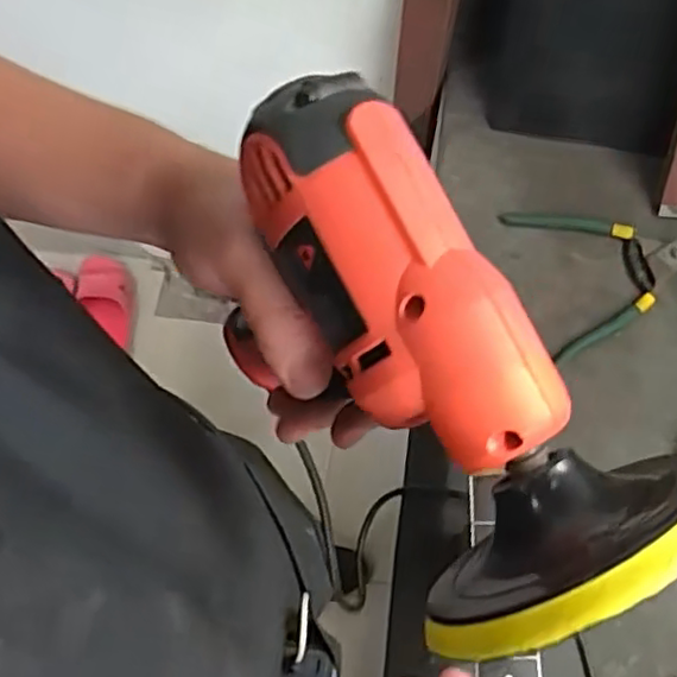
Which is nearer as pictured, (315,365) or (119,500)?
(119,500)

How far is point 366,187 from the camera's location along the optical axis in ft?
0.84

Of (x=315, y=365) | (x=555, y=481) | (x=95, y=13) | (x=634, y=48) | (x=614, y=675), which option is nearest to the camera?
(x=555, y=481)

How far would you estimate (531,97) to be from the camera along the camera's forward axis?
2.544ft

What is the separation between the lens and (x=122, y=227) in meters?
0.39

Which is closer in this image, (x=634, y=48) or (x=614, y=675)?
(x=614, y=675)

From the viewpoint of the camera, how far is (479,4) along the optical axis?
77.2cm

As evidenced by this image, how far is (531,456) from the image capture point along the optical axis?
0.25m

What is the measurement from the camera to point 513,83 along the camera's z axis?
782 mm

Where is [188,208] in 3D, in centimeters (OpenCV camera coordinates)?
(-6.3, -5.6, 34.1)

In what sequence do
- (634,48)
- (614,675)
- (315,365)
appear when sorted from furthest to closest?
(634,48) > (614,675) > (315,365)

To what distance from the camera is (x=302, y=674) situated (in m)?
0.50

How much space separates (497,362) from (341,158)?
3.42 inches

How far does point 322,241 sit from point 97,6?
78.6 centimetres

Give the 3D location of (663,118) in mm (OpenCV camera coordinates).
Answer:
(322, -219, 709)

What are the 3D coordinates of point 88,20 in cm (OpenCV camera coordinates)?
(-28.2, -36.7, 93.6)

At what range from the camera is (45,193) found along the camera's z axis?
38.4cm

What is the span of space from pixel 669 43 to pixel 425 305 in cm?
57.5

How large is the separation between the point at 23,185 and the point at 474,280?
0.24m

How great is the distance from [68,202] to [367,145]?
0.19 m

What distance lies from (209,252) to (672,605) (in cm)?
52.1

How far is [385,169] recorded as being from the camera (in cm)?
25.8

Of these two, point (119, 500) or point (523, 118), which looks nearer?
point (119, 500)
